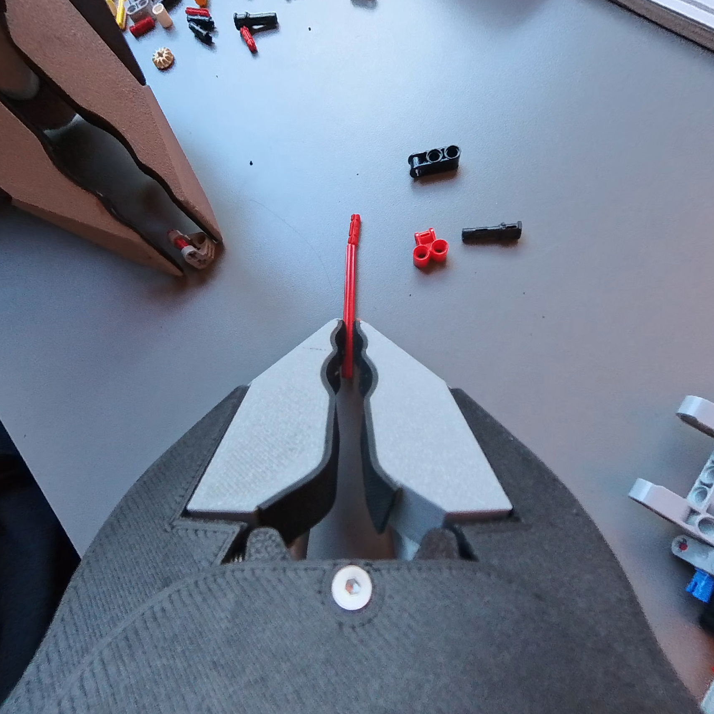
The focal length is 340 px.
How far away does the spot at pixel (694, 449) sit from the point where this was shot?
~126 millimeters
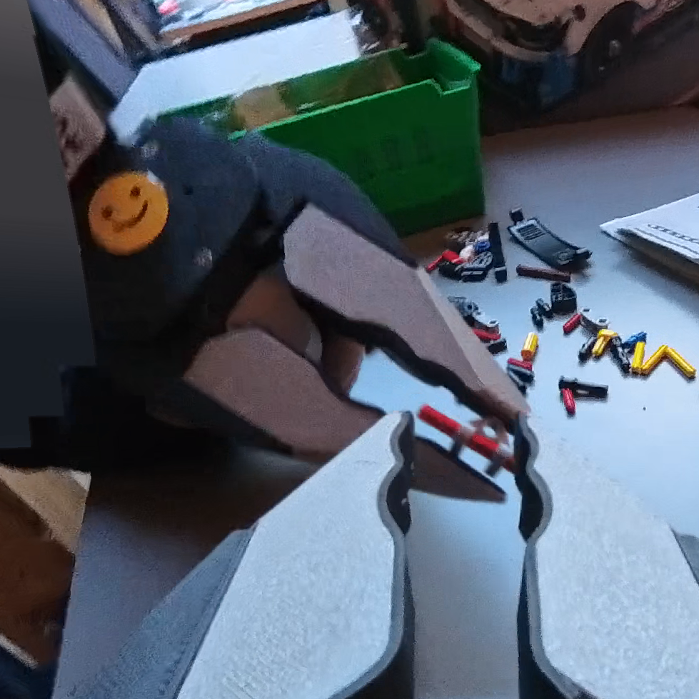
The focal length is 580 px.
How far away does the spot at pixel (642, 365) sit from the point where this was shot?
~269 millimeters
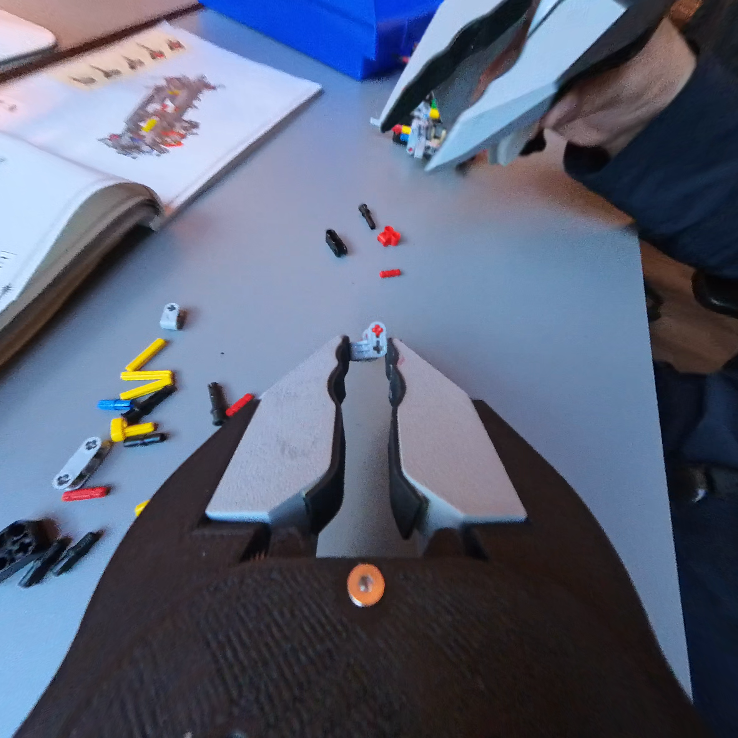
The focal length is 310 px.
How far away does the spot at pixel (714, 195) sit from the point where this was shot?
~239 millimeters
